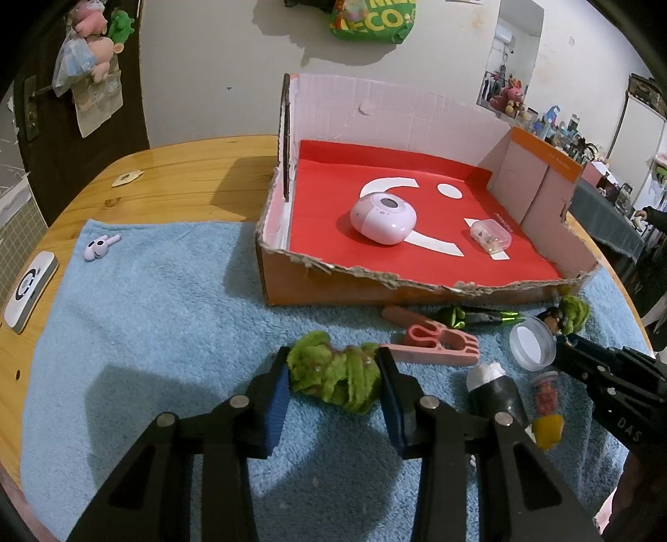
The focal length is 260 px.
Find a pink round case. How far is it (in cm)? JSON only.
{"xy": [384, 219], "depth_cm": 16.8}
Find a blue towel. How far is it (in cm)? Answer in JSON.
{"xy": [158, 325], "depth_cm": 12.6}
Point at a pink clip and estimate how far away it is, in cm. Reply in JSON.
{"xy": [433, 341], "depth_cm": 12.8}
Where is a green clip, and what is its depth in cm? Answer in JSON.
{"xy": [479, 316], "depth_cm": 13.2}
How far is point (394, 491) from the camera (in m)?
0.087
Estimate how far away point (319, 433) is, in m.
0.104
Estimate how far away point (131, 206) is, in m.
0.213
